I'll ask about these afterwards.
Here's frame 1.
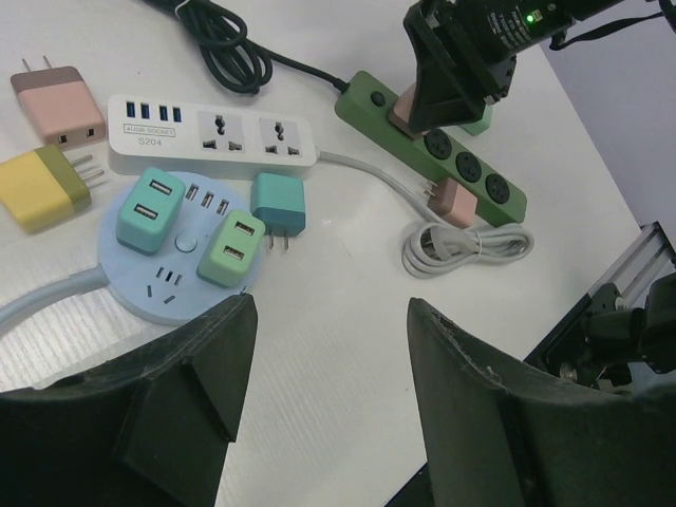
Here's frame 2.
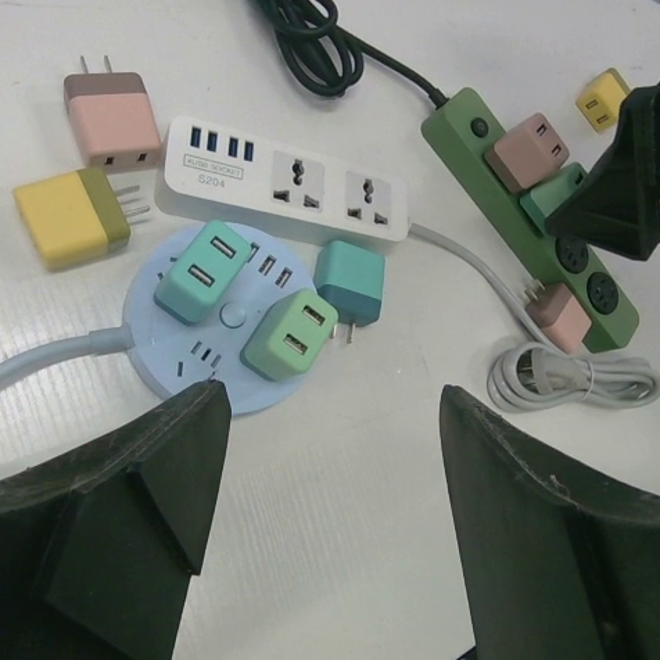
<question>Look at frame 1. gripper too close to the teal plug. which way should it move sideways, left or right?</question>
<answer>right</answer>
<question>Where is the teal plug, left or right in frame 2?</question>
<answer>left</answer>
